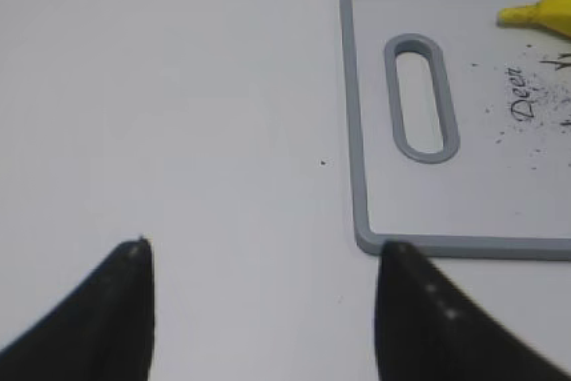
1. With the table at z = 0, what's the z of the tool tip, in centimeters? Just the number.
22.2
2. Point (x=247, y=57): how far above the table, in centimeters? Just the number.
0.0
